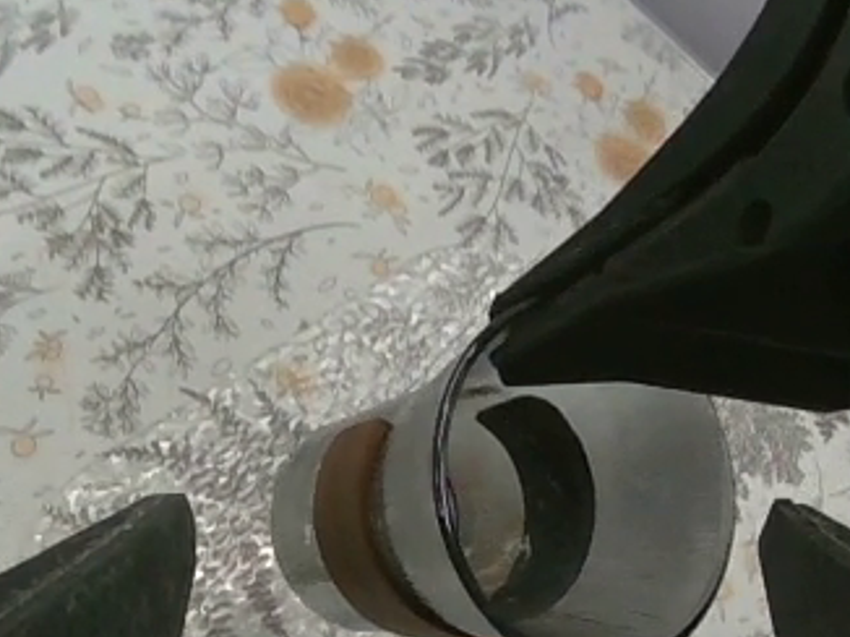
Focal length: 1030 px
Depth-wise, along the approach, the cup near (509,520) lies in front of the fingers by 6.8 cm.
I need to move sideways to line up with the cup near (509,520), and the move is 0.7 cm to the right.
